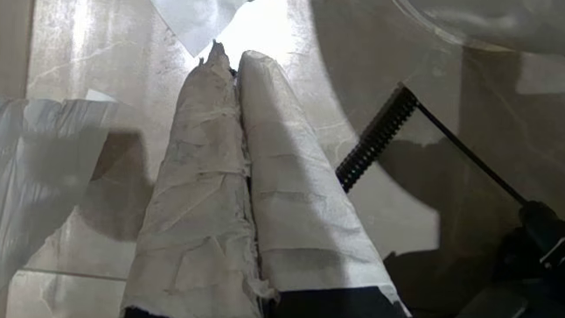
- Would you say the spot at (545, 136) sits under 110cm away from the camera?
[A] Yes [B] No
- [A] Yes
- Which sits further from the lens, the spot at (89, 135) or the spot at (451, 251)?
[A] the spot at (451, 251) [B] the spot at (89, 135)
- [A] the spot at (451, 251)
- In terms of distance from the camera, does the spot at (74, 164) exceed the spot at (158, 122)?
[A] Yes [B] No
- [B] No
- Are the camera and the spot at (512, 58) separated by more than 51cm?
[A] Yes [B] No
- [A] Yes
- How much distance separates the camera from the spot at (437, 279)?
[A] 109.2cm [B] 66.8cm
- [B] 66.8cm
- If I drew a straight line from the spot at (89, 135) to the spot at (545, 136), how long would it be?
[A] 49.7cm [B] 13.8cm [C] 26.2cm [D] 7.3cm
- [A] 49.7cm
